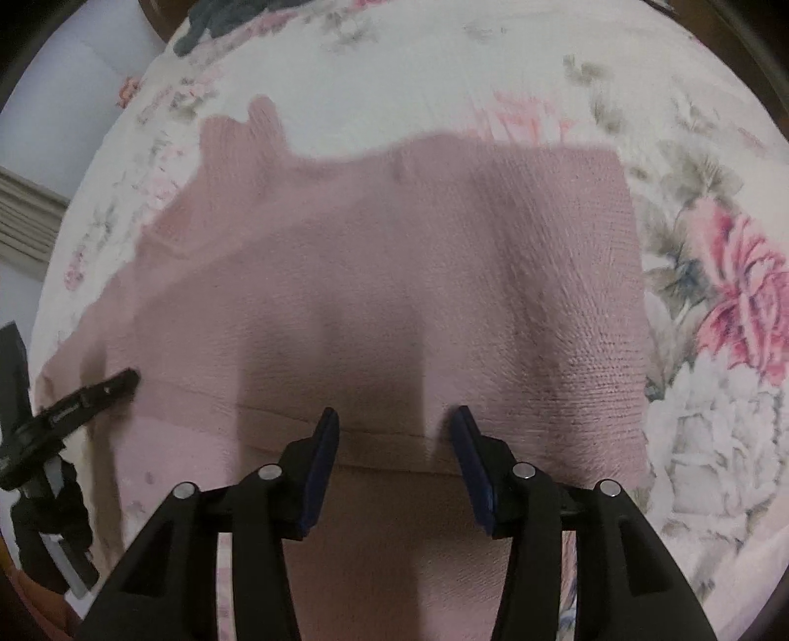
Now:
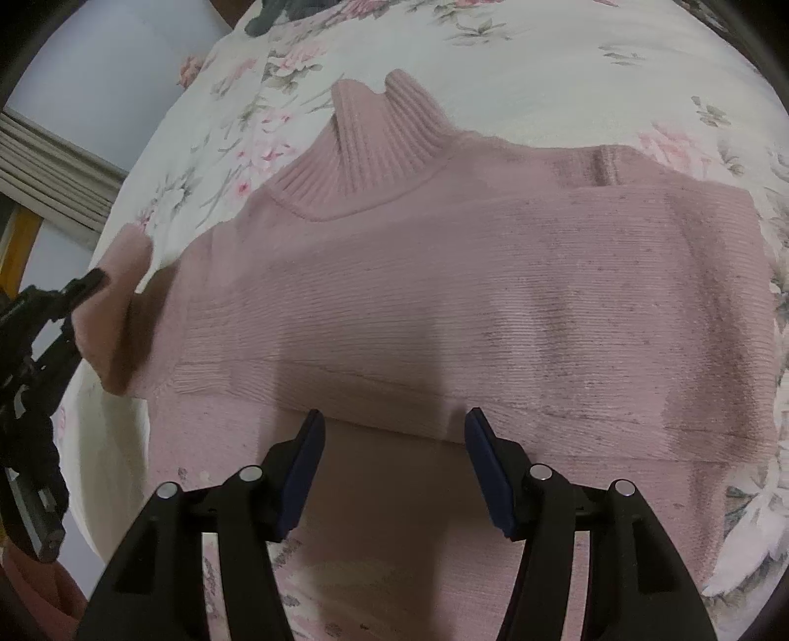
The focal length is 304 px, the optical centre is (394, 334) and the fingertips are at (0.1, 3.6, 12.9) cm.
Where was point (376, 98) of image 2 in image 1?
[239, 128]
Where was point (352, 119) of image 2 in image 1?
[211, 156]
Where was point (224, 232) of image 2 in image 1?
[125, 273]
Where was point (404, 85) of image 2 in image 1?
[259, 113]
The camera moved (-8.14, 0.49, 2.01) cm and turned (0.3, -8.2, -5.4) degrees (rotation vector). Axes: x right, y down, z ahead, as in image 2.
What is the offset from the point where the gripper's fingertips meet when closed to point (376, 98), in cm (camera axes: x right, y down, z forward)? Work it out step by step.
In image 1: (239, 128)
Lens distortion: too large to triangulate
Estimated depth ≈ 20.7 cm
Right of the camera ≈ -1.6 cm
Down from the camera ≈ -20.8 cm
Offset = (right, down, depth) - fingertips = (-1.6, -20.8, 20.7) - (0.1, 3.6, 12.9) = (-1.7, -24.4, 7.8) cm
If I closed now, would that point be between the fingertips? no
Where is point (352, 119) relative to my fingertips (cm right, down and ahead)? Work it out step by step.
In image 1: (211, 156)
Lens distortion: too large to triangulate
Estimated depth ≈ 19.4 cm
Right of the camera ≈ -3.4 cm
Down from the camera ≈ -17.0 cm
Offset = (right, down, depth) - fingertips = (-3.4, -17.0, 19.4) - (0.1, 3.6, 12.9) = (-3.5, -20.6, 6.5) cm
If I closed now, would that point be between the fingertips? no
